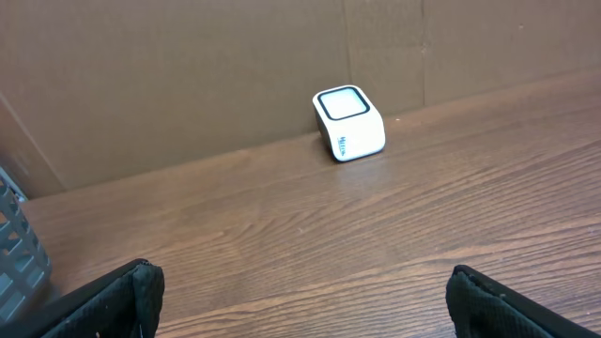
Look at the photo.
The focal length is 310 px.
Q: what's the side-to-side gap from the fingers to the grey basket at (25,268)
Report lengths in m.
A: The lateral offset of the grey basket at (25,268) from the gripper fingertips is 0.282 m to the left.
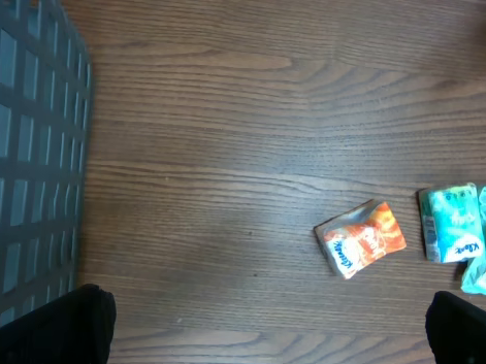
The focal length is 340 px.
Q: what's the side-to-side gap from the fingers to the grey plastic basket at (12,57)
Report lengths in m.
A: The lateral offset of the grey plastic basket at (12,57) from the gripper fingertips is 0.131 m to the left.
